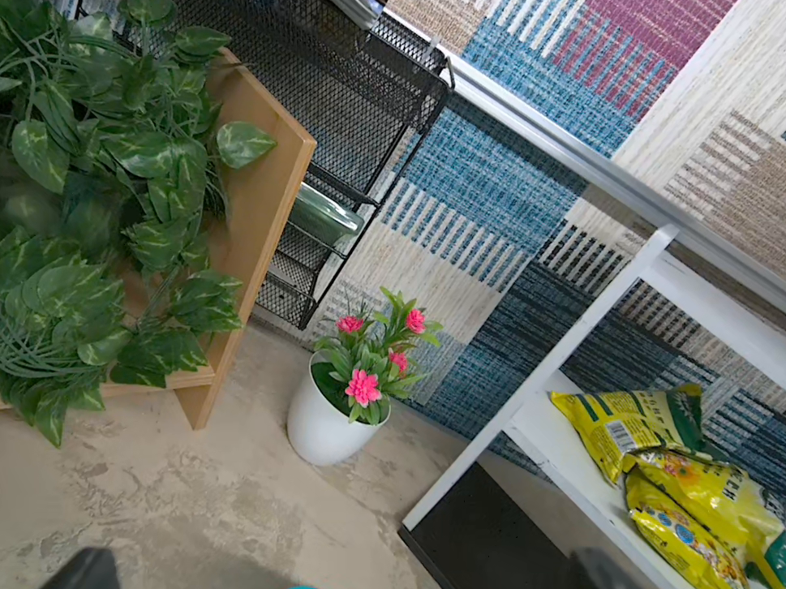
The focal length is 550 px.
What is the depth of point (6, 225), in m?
0.326
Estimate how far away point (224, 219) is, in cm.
44.9
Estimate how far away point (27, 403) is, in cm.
37.6
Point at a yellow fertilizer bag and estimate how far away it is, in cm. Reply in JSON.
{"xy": [623, 423], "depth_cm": 51.8}
